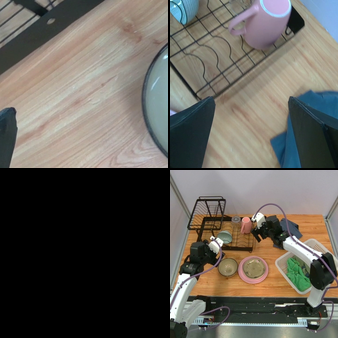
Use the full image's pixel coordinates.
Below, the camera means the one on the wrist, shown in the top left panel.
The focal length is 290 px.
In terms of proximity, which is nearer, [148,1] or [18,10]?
[148,1]

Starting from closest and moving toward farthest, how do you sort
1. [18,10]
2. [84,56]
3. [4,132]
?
[4,132], [84,56], [18,10]

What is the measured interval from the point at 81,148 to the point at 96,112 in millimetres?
46

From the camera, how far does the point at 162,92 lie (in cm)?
25.7

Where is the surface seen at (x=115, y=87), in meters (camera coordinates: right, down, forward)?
(0.036, 0.004, 0.328)

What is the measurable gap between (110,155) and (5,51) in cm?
16.3

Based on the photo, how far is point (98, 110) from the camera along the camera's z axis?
0.334m

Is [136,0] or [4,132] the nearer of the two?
[4,132]

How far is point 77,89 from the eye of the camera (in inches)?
13.55

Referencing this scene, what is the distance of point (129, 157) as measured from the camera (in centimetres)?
31.9

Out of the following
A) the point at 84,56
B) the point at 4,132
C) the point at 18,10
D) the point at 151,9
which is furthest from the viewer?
the point at 18,10

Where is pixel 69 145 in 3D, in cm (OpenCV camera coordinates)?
(-1.7, 7.3, 34.5)

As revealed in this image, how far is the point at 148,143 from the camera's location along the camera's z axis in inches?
12.26

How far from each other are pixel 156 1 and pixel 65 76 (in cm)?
13.7

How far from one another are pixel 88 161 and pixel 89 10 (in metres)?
0.178

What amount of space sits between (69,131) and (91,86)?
6.1cm

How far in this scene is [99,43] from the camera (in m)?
0.337

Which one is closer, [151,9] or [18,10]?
[151,9]

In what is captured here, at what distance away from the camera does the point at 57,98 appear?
0.354m

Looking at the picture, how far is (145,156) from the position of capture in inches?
12.28

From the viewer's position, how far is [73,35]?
349mm

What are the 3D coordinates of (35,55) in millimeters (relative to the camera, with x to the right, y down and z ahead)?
(-62, -36, 367)

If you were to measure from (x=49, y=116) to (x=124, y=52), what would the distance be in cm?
12.0
